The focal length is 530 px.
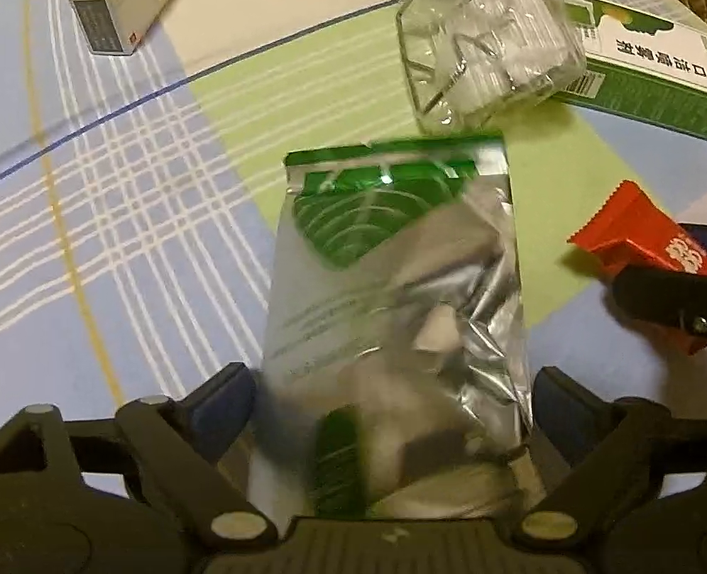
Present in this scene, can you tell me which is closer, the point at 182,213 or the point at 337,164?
the point at 337,164

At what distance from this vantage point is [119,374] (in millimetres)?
168

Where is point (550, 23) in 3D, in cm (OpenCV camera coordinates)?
(8.0, -10.8, 18.7)

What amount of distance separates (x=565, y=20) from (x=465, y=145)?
0.306ft

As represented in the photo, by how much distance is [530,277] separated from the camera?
0.187 meters

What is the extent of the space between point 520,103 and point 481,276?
102 mm

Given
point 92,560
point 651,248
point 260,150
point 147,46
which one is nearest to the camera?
point 92,560

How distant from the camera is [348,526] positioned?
64mm

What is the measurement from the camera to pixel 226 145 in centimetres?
20.9

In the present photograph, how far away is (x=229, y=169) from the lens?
0.203m

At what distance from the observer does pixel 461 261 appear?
0.448 feet

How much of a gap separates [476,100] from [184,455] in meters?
0.171

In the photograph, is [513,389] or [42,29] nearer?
[513,389]

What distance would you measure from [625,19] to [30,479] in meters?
0.283

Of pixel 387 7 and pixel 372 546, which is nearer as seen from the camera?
pixel 372 546

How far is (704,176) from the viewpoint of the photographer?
209mm

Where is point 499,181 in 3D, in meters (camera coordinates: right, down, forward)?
(0.042, -0.031, 0.148)

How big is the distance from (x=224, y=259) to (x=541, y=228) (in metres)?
0.121

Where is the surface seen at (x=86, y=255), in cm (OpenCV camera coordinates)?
(-10.4, -1.1, 18.6)

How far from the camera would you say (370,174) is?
156 millimetres

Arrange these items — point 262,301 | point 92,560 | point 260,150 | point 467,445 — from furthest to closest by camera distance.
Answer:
point 260,150 > point 262,301 > point 467,445 > point 92,560

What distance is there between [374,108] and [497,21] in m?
0.065

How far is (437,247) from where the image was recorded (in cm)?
13.9
